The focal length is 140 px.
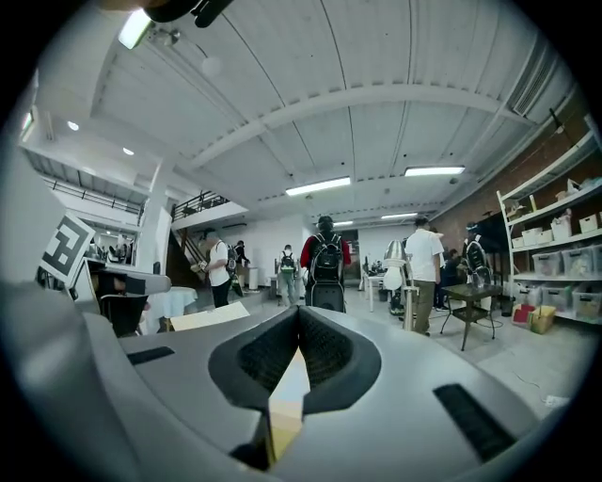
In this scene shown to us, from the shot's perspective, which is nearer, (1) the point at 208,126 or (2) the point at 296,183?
(1) the point at 208,126

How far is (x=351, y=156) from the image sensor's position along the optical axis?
222.3 centimetres

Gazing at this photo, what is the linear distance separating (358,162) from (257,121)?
1860mm

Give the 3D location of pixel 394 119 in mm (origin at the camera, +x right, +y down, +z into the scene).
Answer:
(1273, -1611, 1371)

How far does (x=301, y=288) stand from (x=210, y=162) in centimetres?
399.9

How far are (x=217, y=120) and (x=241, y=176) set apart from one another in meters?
1.35

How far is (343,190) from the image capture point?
340.8 centimetres

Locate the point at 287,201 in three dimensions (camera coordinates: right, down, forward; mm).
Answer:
(-372, -1027, 3945)

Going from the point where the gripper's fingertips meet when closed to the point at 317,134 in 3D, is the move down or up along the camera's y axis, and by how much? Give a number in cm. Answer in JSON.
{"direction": "up", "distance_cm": 156.5}

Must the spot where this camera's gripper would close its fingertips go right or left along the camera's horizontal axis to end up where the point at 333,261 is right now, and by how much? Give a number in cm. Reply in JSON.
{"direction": "right", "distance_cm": 34.6}

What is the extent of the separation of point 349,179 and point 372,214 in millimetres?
2890

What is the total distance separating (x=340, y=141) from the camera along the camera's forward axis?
1.91m

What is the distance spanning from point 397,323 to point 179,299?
129.52 inches

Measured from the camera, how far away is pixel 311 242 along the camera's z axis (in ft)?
5.14

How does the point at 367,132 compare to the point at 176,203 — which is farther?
the point at 176,203

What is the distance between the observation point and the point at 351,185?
316.2 centimetres

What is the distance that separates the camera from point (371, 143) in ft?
6.19

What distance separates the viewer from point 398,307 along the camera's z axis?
7.366ft

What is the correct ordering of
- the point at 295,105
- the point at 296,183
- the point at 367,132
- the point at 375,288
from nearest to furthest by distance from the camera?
the point at 295,105, the point at 367,132, the point at 296,183, the point at 375,288

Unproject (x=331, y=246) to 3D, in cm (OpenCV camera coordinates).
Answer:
(32.4, 8.4, 145.7)

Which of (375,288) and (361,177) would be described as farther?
(375,288)

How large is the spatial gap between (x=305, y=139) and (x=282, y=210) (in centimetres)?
283.3

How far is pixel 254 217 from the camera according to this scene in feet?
16.95

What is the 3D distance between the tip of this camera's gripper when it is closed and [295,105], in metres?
1.99

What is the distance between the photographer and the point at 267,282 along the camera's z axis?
470.8 centimetres

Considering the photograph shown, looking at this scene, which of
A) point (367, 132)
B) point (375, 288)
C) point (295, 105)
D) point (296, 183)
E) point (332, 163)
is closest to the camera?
point (295, 105)

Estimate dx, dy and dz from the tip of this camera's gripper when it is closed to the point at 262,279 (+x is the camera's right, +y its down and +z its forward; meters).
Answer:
(-1.312, 1.387, 4.689)
